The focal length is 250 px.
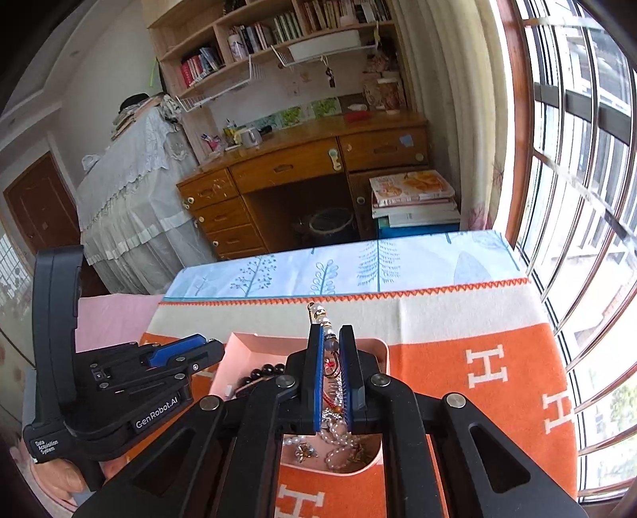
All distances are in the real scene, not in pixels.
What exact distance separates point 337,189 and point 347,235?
24.7cm

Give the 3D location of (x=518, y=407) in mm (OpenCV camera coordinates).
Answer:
(190, 134, 161)

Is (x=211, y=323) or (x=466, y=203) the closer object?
(x=211, y=323)

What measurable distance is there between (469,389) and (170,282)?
5.751ft

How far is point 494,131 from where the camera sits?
0.344 meters

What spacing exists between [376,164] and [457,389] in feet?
2.864

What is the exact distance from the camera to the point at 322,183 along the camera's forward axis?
118.8 centimetres

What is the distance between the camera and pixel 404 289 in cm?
31.3

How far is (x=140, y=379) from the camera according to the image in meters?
0.101

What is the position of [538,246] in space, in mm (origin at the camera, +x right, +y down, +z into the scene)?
(648, -81, 545)

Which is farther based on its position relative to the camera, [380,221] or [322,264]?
[380,221]

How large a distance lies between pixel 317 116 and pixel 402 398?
4.990ft

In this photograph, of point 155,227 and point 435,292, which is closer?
point 435,292

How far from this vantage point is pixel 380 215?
73.5cm

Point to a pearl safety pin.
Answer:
[321, 319]

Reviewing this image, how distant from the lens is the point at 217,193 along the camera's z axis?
3.464 ft

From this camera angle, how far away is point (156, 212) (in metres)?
1.055

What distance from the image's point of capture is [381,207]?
721mm
